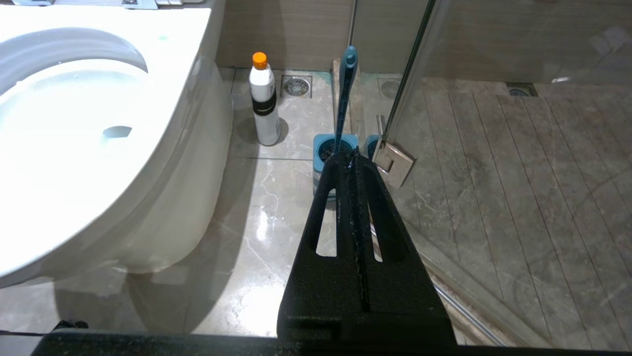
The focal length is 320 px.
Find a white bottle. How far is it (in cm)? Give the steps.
Pixel: (262, 77)
Endpoints: (252, 100), (276, 97)
Span in the image = √((276 - 252)² + (100 - 97)²) = 24 px
Physical span ≈ 5.5 cm
Depth = focal length × physical span / span in the image = 320 × 5.5 / 24 = 73.3 cm
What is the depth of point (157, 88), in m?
0.435
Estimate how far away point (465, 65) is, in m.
0.327
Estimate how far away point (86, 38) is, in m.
0.518
